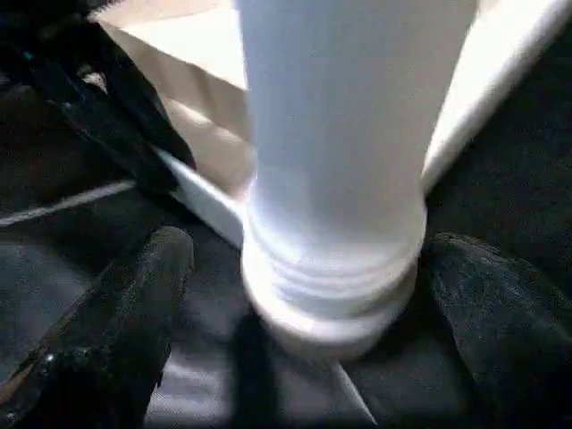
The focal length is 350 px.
The estimated depth of point (x=38, y=395) from the camera is 5 cm.
From where the picture was taken, point (x=96, y=379) is about 6 cm away.
